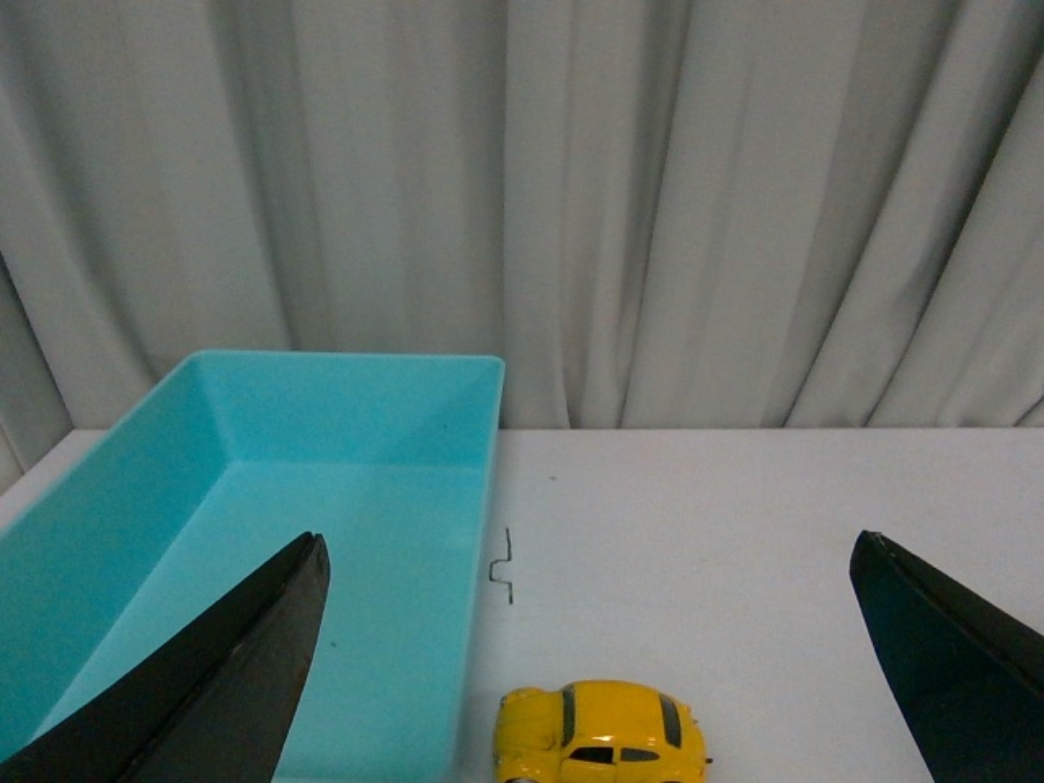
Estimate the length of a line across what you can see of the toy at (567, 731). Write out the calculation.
Real span ≈ 10.2 cm
Edge pixels: (495, 731), (700, 731)
Span in pixels = 700 - 495 = 205 px
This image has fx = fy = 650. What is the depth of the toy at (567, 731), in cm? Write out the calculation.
Distance from the camera = focal length × real span / span in pixels = 650 × 10.2 / 205 = 32.3 cm
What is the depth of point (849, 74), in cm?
42.0
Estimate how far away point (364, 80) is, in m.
0.42
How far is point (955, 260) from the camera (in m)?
0.50
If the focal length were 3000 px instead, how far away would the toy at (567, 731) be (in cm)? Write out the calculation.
Distance from the camera = focal length × real span / span in pixels = 3000 × 10.2 / 205 = 149.3 cm
